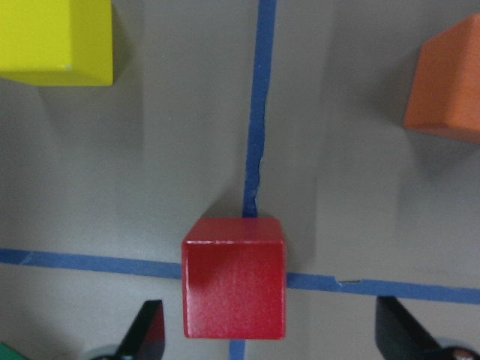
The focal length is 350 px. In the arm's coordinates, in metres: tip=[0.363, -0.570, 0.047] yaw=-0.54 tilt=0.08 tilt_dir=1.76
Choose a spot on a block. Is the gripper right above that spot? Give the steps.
Block: at (234, 278)
Where the gripper would land: (267, 299)
Error right in the image ≈ -0.016 m
Error up in the image ≈ 0.010 m
Image right, in the arm's axes = (cos(yaw), sin(yaw)) = (cos(-0.54), sin(-0.54)) = (0.858, -0.514)
Image up, in the arm's axes = (-sin(yaw), cos(yaw)) = (0.514, 0.858)
Move = error right × image right + error up × image up = -0.016 × (0.858, -0.514) + 0.010 × (0.514, 0.858) = (-0.009, 0.017) m
Goal = tip + move = (0.363, -0.570) + (-0.009, 0.017) = (0.354, -0.553) m
Distance to move = √((-0.009)² + 0.017²) = 0.019 m
Lined up (within 0.02 m)? 0.019 < 0.02, so yes
